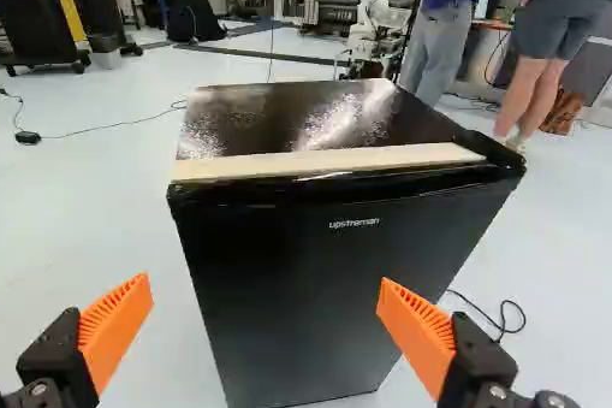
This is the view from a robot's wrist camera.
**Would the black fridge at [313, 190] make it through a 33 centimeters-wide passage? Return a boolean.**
false

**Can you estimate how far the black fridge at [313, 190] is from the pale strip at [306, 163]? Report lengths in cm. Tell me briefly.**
roughly 4.6 centimeters

